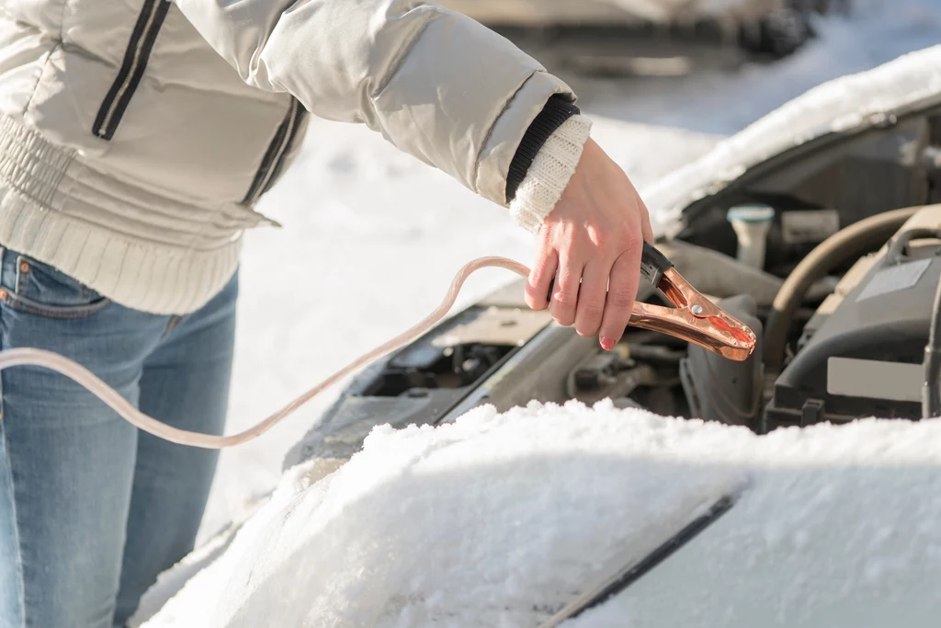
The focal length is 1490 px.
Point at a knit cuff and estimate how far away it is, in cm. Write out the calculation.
Position in the image: (549, 173)
Endpoints: (520, 225), (583, 116)
Span in pixels = √((583 - 520)² + (225 - 116)²) = 126 px
Real span ≈ 8.2 cm
Distance from the camera = focal length × real span / span in pixels = 1490 × 8.2 / 126 = 97.0 cm
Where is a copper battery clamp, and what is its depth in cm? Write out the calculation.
Position in the image: (688, 312)
Endpoints: (552, 283), (748, 355)
Span in pixels = √((748 - 552)² + (355 - 283)²) = 209 px
Real span ≈ 15.5 cm
Distance from the camera = focal length × real span / span in pixels = 1490 × 15.5 / 209 = 110.5 cm
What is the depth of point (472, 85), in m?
0.958
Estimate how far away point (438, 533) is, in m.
0.957
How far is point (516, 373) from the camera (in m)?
1.342
